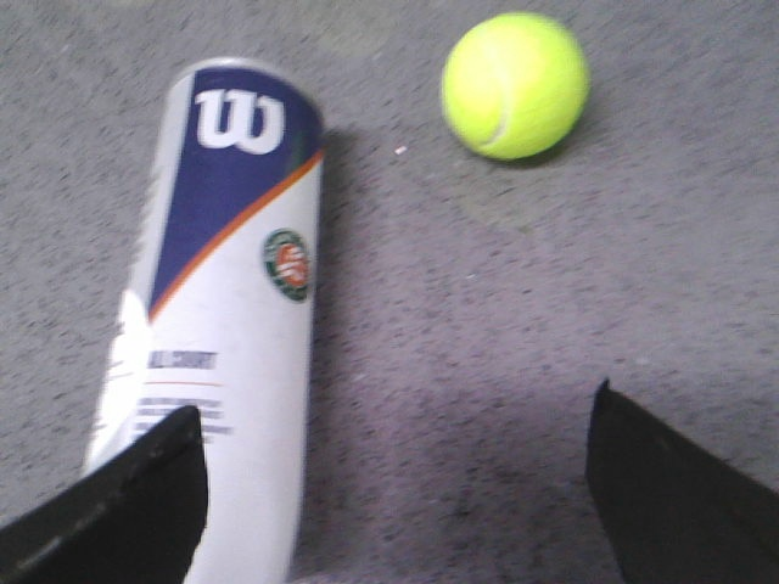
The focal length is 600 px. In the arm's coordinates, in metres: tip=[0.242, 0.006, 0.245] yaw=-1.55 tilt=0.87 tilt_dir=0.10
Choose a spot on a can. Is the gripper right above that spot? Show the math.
Can: pixel (231, 304)
Going straight down, the gripper lands at: (434, 528)
Offset right in the image ~ -0.064 m
Offset up in the image ~ 0.065 m
Image right, in the arm's axes = (cos(yaw), sin(yaw)) = (cos(-1.55), sin(-1.55)) = (0.021, -1.000)
Image up, in the arm's axes = (-sin(yaw), cos(yaw)) = (1.000, 0.021)
Move = offset right * image right + offset up * image up = -0.064 * (0.021, -1.000) + 0.065 * (1.000, 0.021) = (0.064, 0.065) m
New position = tip + move = (0.242, 0.006) + (0.064, 0.065) = (0.306, 0.071) m
Length of the move = sqrt(0.064**2 + 0.065**2) = 0.091 m
Lined up (within 0.02 m)? 0.091 >= 0.02, so no
